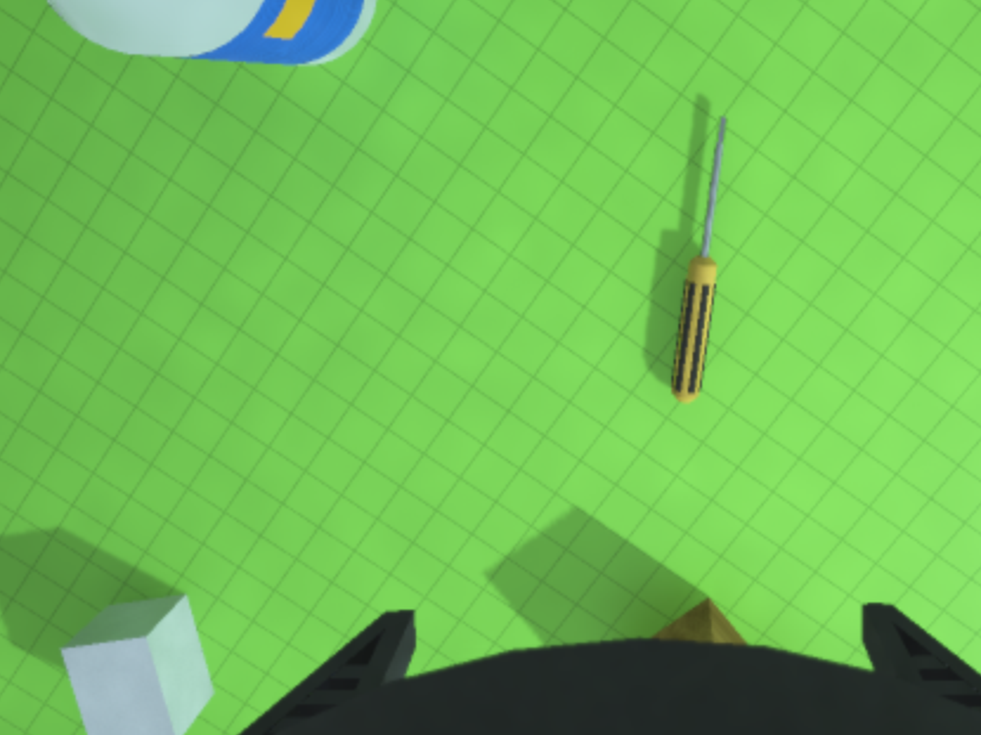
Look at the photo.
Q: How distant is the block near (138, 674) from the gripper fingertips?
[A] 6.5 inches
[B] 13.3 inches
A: [B] 13.3 inches
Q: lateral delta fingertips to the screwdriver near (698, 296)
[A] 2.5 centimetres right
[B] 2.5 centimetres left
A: [A] 2.5 centimetres right
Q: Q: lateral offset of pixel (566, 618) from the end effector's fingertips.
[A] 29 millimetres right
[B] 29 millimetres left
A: [B] 29 millimetres left
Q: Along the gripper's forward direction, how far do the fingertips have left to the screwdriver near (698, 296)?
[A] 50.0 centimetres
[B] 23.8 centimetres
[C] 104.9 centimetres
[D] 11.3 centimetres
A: [B] 23.8 centimetres
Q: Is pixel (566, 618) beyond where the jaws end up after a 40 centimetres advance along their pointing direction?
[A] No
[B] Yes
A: [A] No
